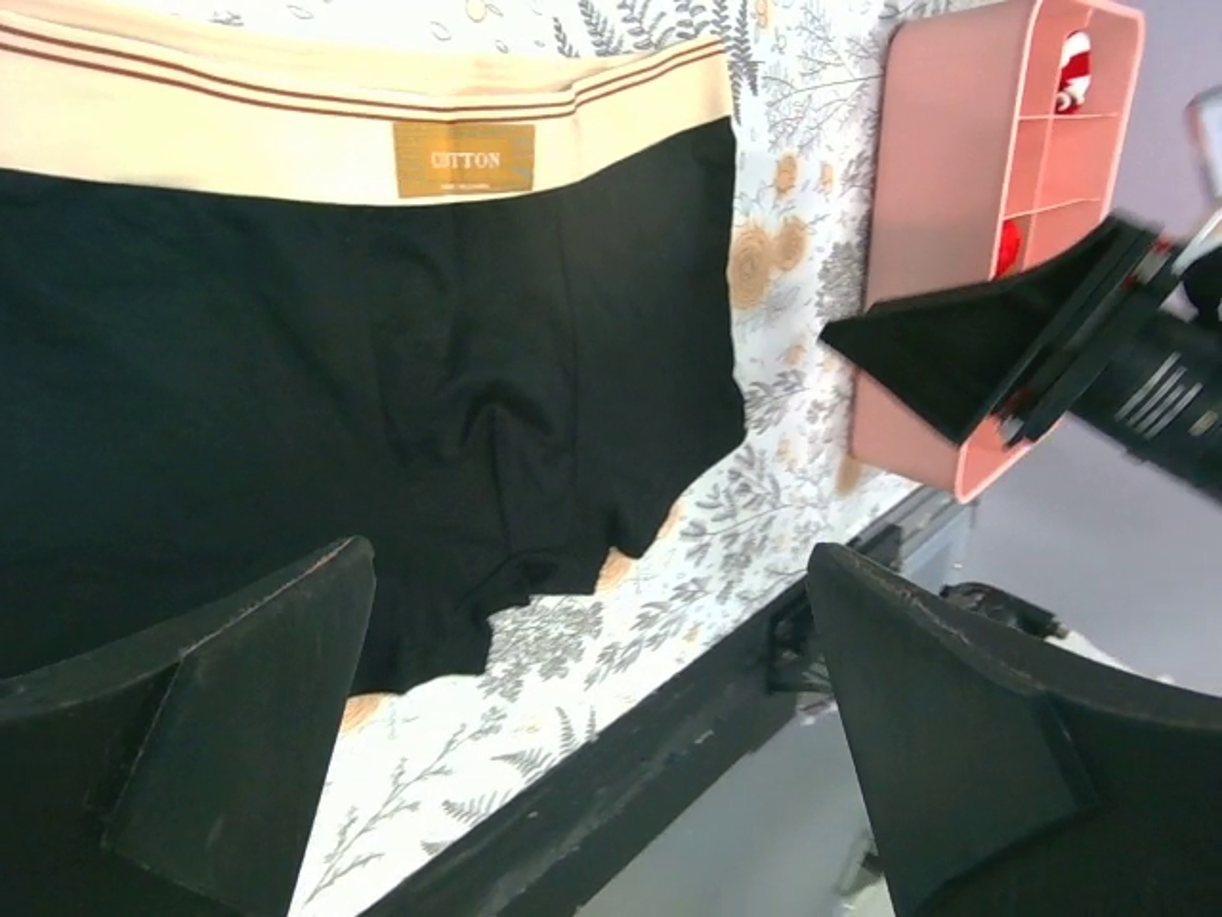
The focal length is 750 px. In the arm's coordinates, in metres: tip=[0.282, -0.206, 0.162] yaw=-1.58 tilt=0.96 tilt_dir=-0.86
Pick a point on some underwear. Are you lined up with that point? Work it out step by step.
Underwear: pixel (329, 291)
Going straight down, the gripper lands at: (282, 432)
Gap right in the image ≈ 0.018 m
Gap up in the image ≈ 0.043 m
Image right, in the arm's axes = (cos(yaw), sin(yaw)) = (cos(-1.58), sin(-1.58)) = (-0.009, -1.000)
Image up, in the arm's axes = (-sin(yaw), cos(yaw)) = (1.000, -0.009)
Move = gap right × image right + gap up × image up = 0.018 × (-0.009, -1.000) + 0.043 × (1.000, -0.009) = (0.043, -0.018) m
New position = tip + move = (0.282, -0.206) + (0.043, -0.018) = (0.325, -0.224) m
Distance to move = √(0.043² + (-0.018)²) = 0.047 m
Lined up (within 0.02 m)? 0.047 ≥ 0.02, so no
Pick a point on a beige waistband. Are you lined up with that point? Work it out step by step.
Beige waistband: pixel (117, 94)
Going straight down, the gripper lands at: (282, 432)
Gap right in the image ≈ -0.031 m
Gap up in the image ≈ 0.095 m
Image right, in the arm's axes = (cos(yaw), sin(yaw)) = (cos(-1.58), sin(-1.58)) = (-0.009, -1.000)
Image up, in the arm's axes = (-sin(yaw), cos(yaw)) = (1.000, -0.009)
Move = gap right × image right + gap up × image up = -0.031 × (-0.009, -1.000) + 0.095 × (1.000, -0.009) = (0.095, 0.030) m
New position = tip + move = (0.282, -0.206) + (0.095, 0.030) = (0.377, -0.176) m
Distance to move = √(0.095² + 0.030²) = 0.100 m
Lined up (within 0.02 m)? 0.100 ≥ 0.02, so no
